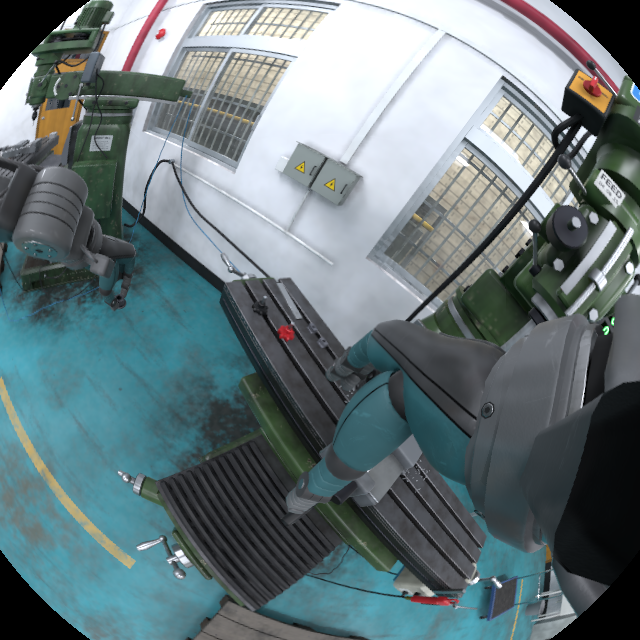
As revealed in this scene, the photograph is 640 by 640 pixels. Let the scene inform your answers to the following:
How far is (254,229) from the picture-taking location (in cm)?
164.8

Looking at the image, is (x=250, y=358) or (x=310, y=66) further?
(x=310, y=66)

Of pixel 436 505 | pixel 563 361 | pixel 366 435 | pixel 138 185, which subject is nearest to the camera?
pixel 563 361

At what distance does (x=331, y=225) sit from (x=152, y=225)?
6.620 feet

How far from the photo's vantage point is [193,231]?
185.4 centimetres

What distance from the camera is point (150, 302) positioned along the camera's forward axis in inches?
62.10

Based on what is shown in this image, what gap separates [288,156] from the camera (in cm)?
129.3

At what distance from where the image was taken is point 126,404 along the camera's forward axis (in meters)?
1.032

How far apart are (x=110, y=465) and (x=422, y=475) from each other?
148.4 centimetres

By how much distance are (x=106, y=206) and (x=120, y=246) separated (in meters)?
1.597

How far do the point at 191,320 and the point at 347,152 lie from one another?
1.643m

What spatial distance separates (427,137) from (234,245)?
4.862 ft

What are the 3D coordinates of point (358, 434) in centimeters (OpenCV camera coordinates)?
(1.5, 4.5, 8.5)

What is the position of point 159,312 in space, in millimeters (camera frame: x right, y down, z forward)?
(-1264, -59, 1575)

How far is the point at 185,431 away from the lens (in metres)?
1.155

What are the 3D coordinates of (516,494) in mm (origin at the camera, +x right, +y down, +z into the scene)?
(36, 32, 24)

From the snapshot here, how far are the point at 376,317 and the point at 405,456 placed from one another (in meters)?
1.293

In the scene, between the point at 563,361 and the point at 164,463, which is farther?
the point at 164,463

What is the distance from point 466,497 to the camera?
1.735 meters

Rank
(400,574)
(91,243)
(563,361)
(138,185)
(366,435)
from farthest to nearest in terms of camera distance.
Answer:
(138,185) > (400,574) > (91,243) > (366,435) > (563,361)

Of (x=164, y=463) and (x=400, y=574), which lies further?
(x=164, y=463)

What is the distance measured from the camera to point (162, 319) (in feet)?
5.099

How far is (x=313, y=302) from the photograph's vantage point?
1.785 m
